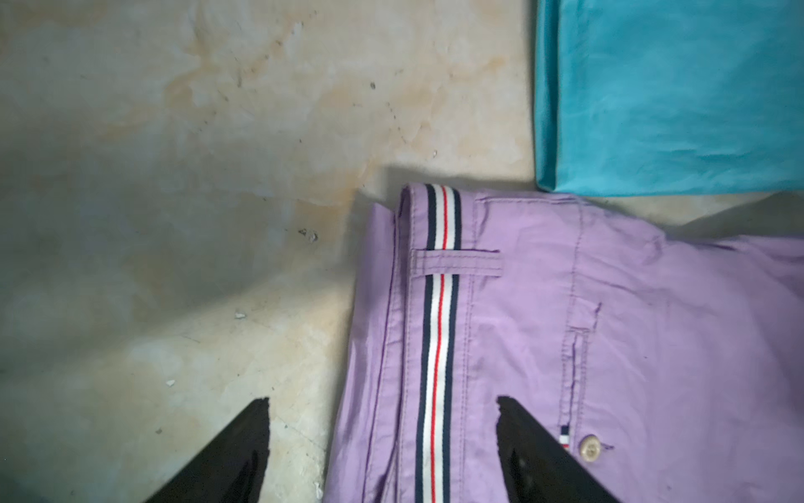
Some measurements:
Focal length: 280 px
Left or right of the gripper: the striped waistband at <436, 326>?
Answer:
Right
how far in front of the tool tip is the striped waistband at <436, 326>, along the approach
Use cm.
Answer:
Approx. 5.2 cm
